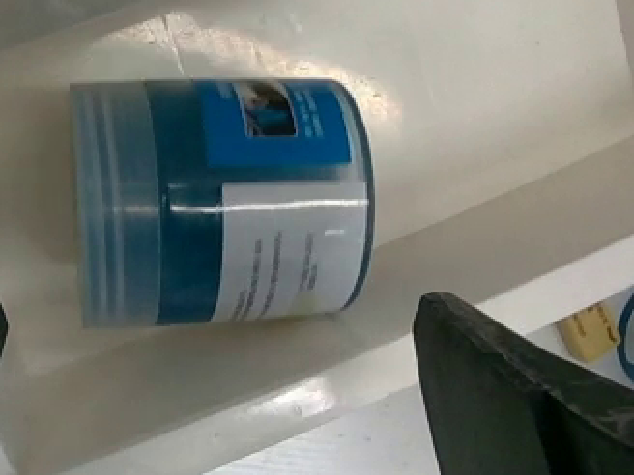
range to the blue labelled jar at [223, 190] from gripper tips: 3.5 centimetres
